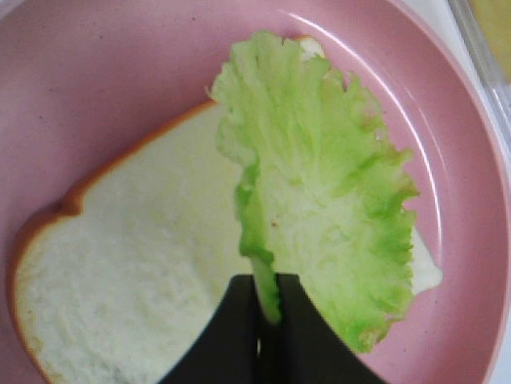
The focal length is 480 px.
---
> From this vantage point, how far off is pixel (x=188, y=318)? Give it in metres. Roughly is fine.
Around 0.15 meters
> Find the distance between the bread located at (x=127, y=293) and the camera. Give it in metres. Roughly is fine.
Around 0.14 meters
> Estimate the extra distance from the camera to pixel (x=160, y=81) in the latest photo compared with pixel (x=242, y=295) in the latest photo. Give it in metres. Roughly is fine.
Around 0.06 meters
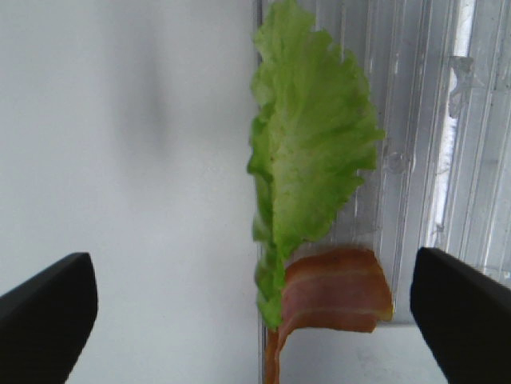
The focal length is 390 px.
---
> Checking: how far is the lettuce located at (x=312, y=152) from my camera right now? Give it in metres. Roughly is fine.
Around 0.18 meters
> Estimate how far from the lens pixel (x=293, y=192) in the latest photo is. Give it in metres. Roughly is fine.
Around 0.18 meters
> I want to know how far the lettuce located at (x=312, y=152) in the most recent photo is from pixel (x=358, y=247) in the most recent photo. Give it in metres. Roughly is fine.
Around 0.06 meters
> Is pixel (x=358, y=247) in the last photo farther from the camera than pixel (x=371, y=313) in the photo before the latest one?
Yes
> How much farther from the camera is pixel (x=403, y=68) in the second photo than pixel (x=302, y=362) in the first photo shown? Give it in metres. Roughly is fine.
0.10 meters
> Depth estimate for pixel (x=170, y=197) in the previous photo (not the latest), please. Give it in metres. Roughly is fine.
Around 0.15 meters
